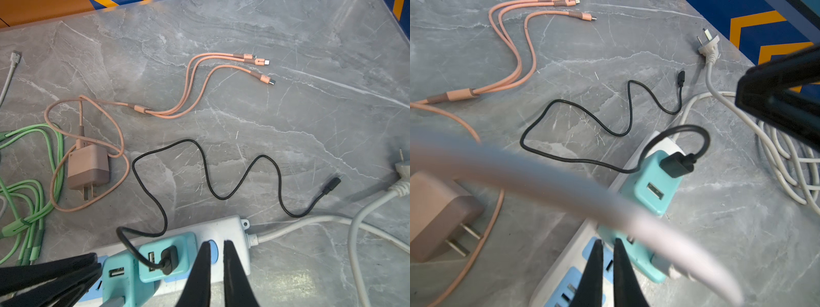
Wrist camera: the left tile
Pick the nearer of the teal plug at pixel (185, 253) and the spot at pixel (219, 190).
Answer: The teal plug at pixel (185, 253).
For this image, determine the depth of the spot at pixel (44, 117).
Answer: 298 millimetres.
Depth reading at the power strip at pixel (232, 228)?
Answer: 181 millimetres.
Find the distance between the spot at pixel (260, 58) and the camera.
Answer: 267 millimetres.
